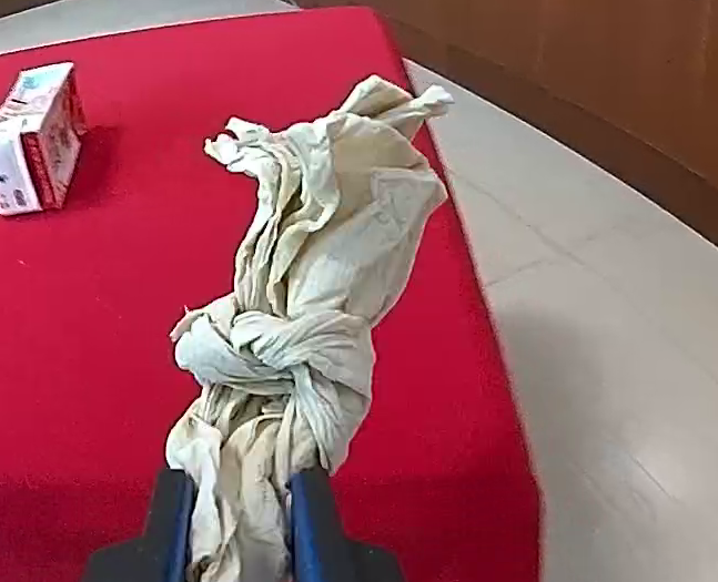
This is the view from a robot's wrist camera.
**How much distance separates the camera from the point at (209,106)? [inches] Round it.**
17

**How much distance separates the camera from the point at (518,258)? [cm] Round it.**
104

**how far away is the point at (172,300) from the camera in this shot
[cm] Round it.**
28

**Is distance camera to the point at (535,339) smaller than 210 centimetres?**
yes

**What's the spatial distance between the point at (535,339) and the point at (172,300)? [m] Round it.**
0.71

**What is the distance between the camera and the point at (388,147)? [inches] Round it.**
6

